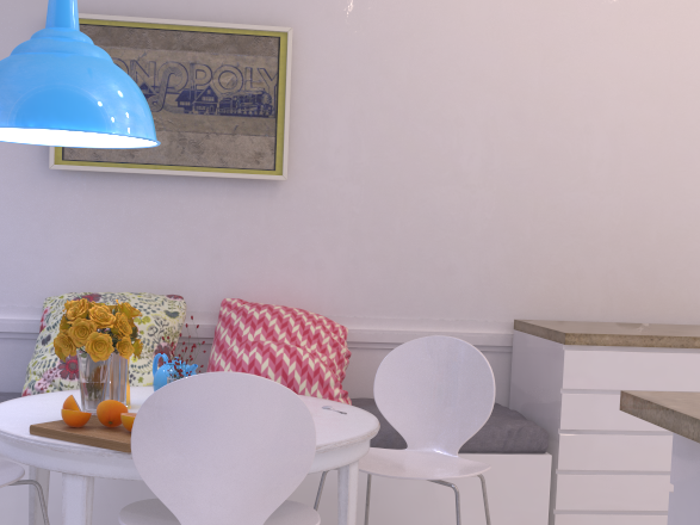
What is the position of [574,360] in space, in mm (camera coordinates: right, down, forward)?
(846, 372, 3992)

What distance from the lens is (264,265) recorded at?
451cm

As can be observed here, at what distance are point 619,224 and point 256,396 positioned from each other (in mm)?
2740

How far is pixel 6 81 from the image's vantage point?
9.23ft

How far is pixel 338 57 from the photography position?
4.54 m

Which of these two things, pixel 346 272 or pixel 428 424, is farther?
pixel 346 272

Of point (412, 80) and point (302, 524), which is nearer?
point (302, 524)

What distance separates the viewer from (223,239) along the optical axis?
176 inches

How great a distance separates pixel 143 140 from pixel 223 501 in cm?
125

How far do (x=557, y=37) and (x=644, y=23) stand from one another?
1.31ft

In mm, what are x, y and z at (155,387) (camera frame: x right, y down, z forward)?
(-592, 379, 3194)

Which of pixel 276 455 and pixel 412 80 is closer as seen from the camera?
pixel 276 455

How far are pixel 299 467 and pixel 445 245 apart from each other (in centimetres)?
225

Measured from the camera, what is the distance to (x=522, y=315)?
468 cm

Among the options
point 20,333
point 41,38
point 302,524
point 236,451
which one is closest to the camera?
point 236,451

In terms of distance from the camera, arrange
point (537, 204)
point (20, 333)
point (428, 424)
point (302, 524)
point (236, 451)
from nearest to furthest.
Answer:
1. point (236, 451)
2. point (302, 524)
3. point (428, 424)
4. point (20, 333)
5. point (537, 204)

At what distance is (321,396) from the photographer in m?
4.05

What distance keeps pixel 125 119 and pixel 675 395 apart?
1591 mm

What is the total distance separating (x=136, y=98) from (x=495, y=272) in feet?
7.07

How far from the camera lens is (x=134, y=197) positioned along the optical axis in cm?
442

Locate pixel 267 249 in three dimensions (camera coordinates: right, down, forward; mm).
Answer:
(-351, -52, 4509)

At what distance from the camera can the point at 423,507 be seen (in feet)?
12.7

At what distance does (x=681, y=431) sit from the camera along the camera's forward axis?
2.08 metres
